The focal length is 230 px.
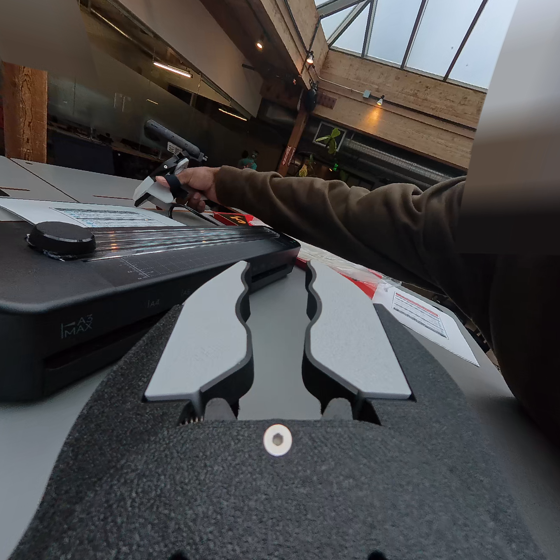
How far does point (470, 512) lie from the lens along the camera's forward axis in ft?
0.132

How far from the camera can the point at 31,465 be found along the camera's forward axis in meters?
0.112

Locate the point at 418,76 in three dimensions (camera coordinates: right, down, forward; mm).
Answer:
(2695, -3954, 4566)

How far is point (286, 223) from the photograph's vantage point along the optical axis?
46.3 cm

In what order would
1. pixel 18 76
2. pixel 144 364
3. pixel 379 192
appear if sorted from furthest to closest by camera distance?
pixel 18 76 > pixel 379 192 > pixel 144 364

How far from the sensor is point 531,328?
0.235m

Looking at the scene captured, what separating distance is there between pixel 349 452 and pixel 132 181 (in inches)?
112.36

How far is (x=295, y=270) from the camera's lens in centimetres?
51.9

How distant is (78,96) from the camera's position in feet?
9.990

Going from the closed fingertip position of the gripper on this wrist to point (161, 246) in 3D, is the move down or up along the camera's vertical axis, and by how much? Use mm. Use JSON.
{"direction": "up", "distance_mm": 21}

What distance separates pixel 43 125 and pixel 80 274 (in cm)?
278.0

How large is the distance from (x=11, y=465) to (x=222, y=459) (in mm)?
140

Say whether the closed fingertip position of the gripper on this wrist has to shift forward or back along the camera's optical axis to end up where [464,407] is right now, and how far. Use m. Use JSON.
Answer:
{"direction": "back", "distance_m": 0.085}

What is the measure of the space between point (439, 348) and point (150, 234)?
50.5 centimetres

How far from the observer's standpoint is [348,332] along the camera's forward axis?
3.17 inches

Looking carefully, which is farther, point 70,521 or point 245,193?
point 245,193

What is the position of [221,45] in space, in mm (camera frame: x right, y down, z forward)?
(-1075, -4299, 4299)

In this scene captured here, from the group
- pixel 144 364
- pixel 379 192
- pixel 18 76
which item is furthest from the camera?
pixel 18 76

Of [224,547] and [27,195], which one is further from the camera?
[27,195]

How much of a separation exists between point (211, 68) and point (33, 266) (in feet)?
19.224

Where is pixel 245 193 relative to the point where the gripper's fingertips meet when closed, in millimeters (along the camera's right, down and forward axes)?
(-72, -173, 350)

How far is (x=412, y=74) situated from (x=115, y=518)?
6634mm

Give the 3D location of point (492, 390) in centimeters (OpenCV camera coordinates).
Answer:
(33.5, 17.4, 37.0)

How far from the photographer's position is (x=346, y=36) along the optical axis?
477.7 cm

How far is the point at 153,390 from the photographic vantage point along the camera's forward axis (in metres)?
0.063

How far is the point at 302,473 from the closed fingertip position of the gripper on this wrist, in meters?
0.110

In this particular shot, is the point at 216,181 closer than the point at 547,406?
No
